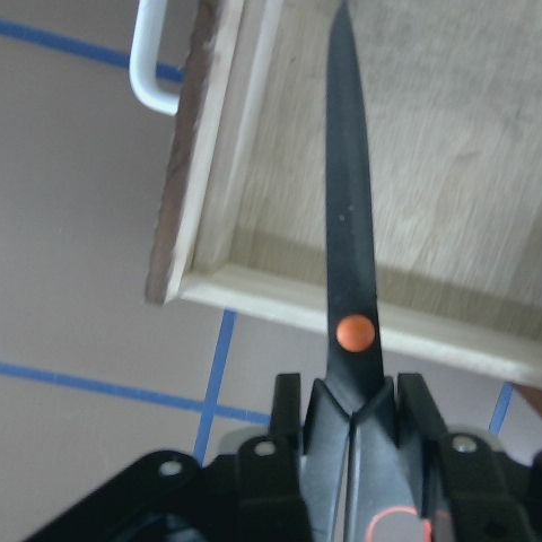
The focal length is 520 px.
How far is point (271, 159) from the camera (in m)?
0.306
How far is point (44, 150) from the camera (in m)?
0.375
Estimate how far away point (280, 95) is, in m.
0.299
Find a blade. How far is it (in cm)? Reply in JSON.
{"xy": [353, 378], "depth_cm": 14.0}
